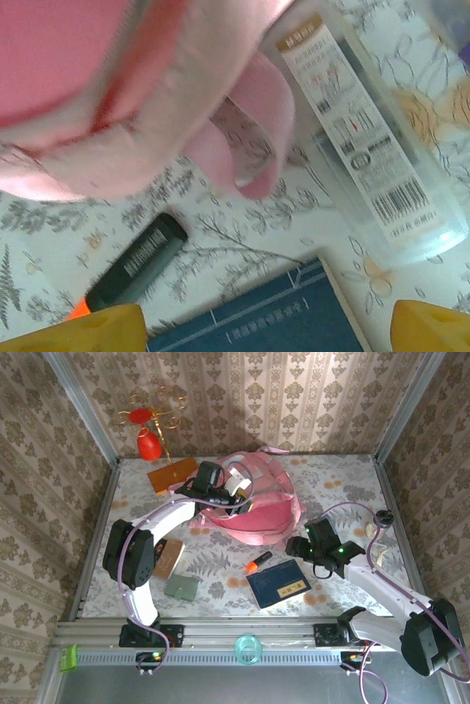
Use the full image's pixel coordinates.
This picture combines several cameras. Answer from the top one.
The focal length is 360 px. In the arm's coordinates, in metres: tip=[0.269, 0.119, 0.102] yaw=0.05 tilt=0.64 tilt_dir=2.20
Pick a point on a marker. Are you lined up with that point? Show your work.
Marker: at (133, 267)
Where the gripper would land if lowered straight down: (332, 272)
Offset right in the image ~ -0.112 m
Offset up in the image ~ -0.001 m
Image right, in the arm's axes = (cos(yaw), sin(yaw)) = (cos(0.05), sin(0.05)) = (0.999, 0.050)
Image up, in the arm's axes = (-sin(yaw), cos(yaw)) = (-0.050, 0.999)
Move = offset right * image right + offset up * image up = -0.112 * (0.999, 0.050) + (-0.001) * (-0.050, 0.999) = (-0.112, -0.007) m
Target = tip + move = (0.269, 0.119) + (-0.112, -0.007) = (0.157, 0.112) m
Distance to move = sqrt((-0.112)**2 + (-0.007)**2) = 0.112 m
Lined up (within 0.02 m)? 0.112 >= 0.02, so no
